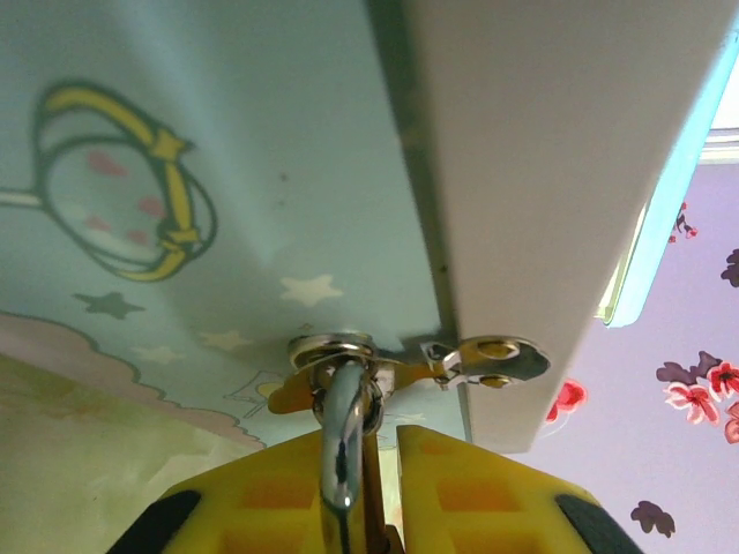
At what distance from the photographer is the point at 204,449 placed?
0.144 m

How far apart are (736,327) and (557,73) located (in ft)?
2.237

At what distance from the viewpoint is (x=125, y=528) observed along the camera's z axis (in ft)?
0.373

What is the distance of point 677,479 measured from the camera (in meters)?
0.506

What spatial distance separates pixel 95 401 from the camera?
104 mm

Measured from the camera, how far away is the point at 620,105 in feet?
0.133

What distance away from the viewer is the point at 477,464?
0.073m

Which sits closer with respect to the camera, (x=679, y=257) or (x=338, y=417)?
(x=338, y=417)

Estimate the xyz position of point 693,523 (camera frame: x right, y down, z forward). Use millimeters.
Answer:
(351, 267, 487)

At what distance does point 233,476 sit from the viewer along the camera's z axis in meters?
0.069

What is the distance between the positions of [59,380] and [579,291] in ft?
0.335

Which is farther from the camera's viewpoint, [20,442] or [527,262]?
[20,442]

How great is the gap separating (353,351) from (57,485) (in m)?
0.075

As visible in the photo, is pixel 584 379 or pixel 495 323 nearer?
pixel 495 323

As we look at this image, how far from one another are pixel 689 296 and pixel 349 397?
2.184 ft

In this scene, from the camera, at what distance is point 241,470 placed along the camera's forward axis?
0.232 feet

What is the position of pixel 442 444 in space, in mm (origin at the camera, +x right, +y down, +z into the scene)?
(13, 30, 79)
